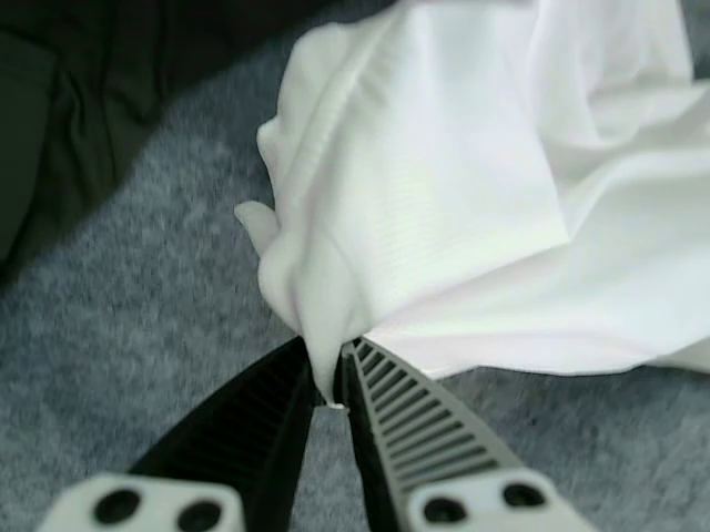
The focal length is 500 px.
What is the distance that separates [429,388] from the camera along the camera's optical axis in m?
0.104

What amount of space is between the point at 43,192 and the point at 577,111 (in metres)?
0.236

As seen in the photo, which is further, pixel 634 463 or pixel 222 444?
pixel 634 463

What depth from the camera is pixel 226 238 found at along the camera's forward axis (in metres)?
0.243

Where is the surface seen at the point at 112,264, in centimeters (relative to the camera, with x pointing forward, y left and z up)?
(24.1, 11.1, -0.1)

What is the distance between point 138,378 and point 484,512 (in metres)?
0.223

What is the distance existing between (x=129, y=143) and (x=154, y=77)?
3.2 centimetres

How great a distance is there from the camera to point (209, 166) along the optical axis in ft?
0.773

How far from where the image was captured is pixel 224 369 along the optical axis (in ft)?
0.843

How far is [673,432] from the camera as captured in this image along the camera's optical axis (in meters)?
0.283

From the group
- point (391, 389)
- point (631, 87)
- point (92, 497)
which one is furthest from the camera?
point (631, 87)

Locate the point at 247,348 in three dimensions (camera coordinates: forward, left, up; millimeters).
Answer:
(255, 50, -44)

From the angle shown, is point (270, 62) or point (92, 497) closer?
point (92, 497)

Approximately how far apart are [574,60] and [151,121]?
185mm

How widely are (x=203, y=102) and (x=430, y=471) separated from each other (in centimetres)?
20.0

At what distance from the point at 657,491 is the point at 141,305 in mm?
308

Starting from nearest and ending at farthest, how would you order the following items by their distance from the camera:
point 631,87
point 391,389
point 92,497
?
point 92,497, point 391,389, point 631,87

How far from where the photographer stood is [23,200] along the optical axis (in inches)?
8.93

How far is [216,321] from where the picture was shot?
0.823 feet

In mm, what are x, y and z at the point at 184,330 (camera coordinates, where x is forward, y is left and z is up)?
(250, 80, -34)

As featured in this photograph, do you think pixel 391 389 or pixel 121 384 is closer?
pixel 391 389

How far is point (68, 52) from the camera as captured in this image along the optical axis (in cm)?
22.1

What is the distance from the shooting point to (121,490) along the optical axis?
0.073m
